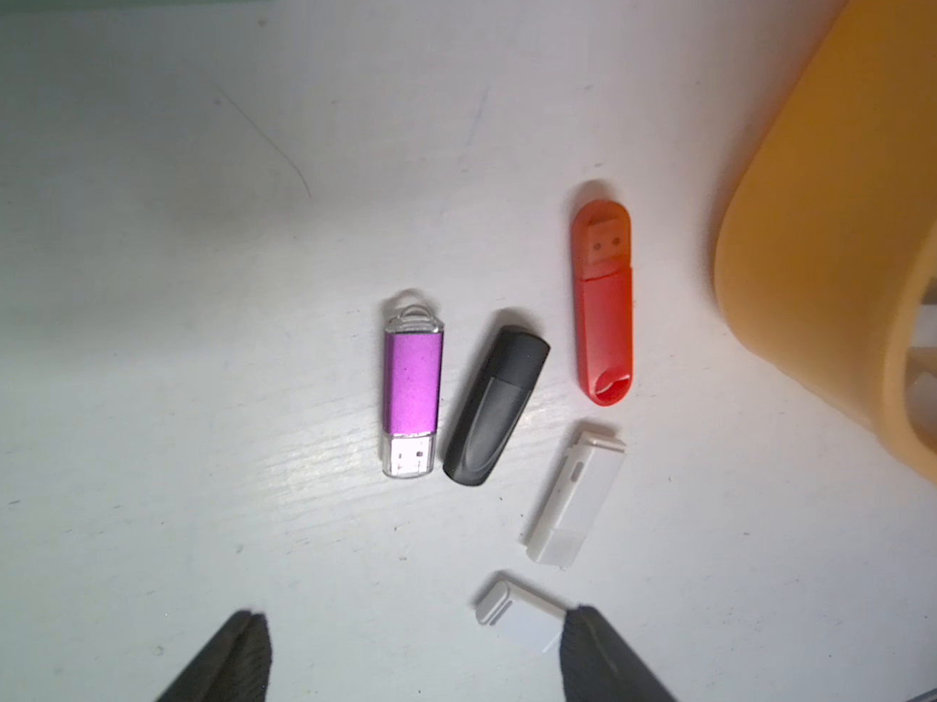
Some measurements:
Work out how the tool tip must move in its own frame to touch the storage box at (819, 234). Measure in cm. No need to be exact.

10 centimeters to the right, 6 centimeters up, 6 centimeters forward

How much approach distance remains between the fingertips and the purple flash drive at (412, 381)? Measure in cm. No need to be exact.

around 6 centimeters

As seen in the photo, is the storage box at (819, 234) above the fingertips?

yep

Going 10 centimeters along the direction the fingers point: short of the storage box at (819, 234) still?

nope

